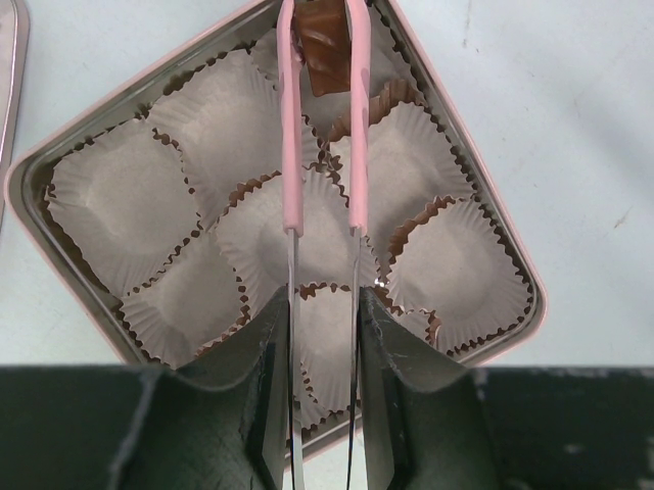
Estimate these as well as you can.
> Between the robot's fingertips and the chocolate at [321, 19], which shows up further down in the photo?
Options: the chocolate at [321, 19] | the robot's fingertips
the robot's fingertips
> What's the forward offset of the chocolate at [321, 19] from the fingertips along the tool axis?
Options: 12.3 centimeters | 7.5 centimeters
7.5 centimeters
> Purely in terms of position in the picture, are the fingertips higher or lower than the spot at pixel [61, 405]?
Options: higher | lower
higher
